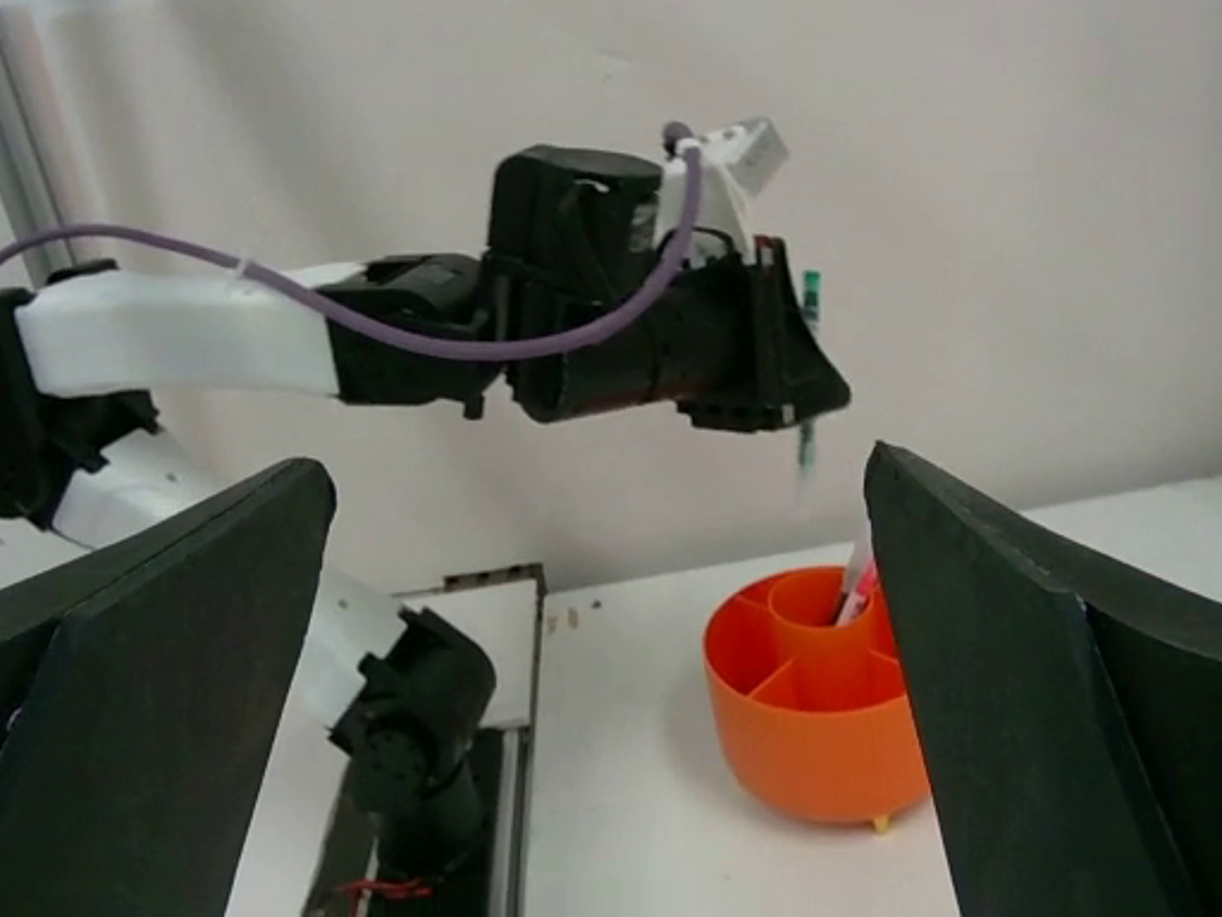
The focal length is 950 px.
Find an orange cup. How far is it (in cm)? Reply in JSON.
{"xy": [807, 691], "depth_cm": 54.0}
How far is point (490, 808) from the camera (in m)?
0.59
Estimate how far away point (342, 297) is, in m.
0.43
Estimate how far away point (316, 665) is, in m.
0.51
